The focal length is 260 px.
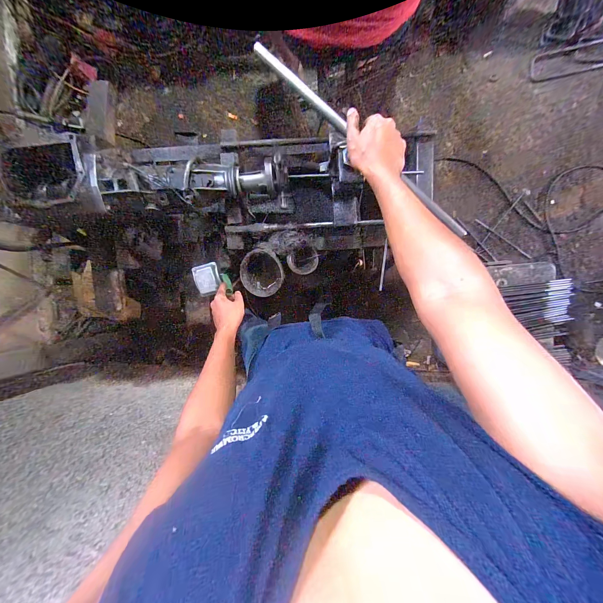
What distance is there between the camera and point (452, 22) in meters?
1.14

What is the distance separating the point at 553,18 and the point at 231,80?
1.53 metres

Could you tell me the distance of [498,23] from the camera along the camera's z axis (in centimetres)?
122.1

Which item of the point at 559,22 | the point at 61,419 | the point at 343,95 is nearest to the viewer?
the point at 61,419

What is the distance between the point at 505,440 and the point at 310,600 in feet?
0.58

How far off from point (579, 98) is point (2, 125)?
2.67 m

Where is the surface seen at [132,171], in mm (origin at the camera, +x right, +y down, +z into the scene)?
(-369, -284, 565)

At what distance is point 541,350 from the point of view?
233 millimetres

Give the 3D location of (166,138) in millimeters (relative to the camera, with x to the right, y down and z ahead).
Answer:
(-706, -852, 1356)

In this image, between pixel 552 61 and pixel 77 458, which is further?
pixel 552 61

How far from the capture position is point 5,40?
1178 mm

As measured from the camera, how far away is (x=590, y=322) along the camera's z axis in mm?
1312

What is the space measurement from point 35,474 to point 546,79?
2523mm

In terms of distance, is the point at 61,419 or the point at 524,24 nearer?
the point at 61,419

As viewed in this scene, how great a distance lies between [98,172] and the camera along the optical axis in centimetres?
56.3

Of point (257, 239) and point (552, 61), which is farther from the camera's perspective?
point (552, 61)

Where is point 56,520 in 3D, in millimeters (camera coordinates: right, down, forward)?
(-531, 475, 561)

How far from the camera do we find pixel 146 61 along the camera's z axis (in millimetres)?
1241

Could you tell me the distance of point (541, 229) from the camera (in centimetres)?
130.0

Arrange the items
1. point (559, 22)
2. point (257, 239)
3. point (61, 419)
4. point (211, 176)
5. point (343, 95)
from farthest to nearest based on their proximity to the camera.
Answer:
point (559, 22) > point (343, 95) > point (61, 419) > point (257, 239) > point (211, 176)

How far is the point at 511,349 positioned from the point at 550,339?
1075mm

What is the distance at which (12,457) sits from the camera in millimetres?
726

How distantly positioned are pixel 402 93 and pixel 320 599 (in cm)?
169.0
